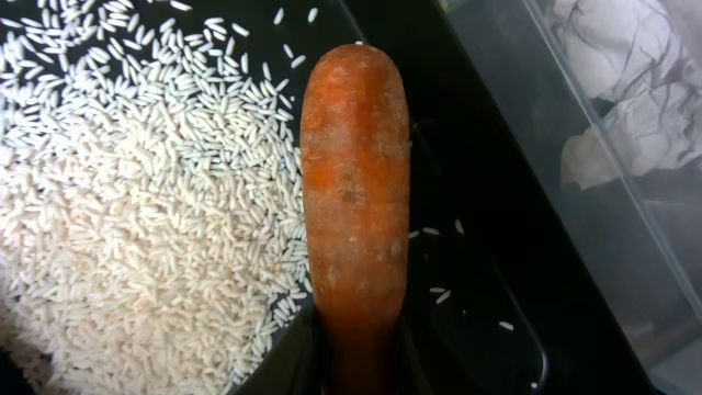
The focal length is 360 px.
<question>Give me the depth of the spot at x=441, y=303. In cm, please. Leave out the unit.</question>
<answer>14.2</answer>
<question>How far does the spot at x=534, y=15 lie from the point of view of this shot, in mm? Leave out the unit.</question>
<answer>135</answer>
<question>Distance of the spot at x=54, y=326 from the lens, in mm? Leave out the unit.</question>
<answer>124</answer>
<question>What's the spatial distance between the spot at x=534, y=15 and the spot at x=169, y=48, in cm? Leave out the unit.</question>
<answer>13.7</answer>
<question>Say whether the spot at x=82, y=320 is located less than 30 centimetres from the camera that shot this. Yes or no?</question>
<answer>Yes</answer>
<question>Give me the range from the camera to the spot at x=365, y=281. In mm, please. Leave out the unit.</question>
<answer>79</answer>
